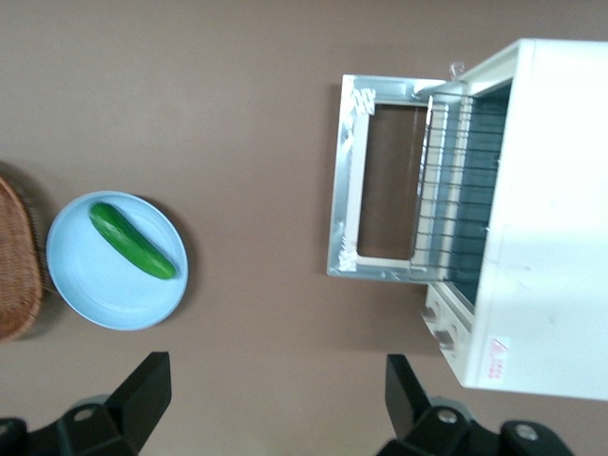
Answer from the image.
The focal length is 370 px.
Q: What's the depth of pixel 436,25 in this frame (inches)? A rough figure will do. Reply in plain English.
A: Around 21 inches.
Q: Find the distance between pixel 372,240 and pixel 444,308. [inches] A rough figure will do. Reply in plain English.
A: About 6 inches, straight-line.
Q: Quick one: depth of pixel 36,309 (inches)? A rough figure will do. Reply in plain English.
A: Looks like 23 inches.
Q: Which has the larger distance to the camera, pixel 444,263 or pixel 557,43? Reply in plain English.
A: The more distant is pixel 444,263.
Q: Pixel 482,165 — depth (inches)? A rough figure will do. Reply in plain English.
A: Close to 20 inches.
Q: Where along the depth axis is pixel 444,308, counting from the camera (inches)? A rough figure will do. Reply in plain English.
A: Around 19 inches.
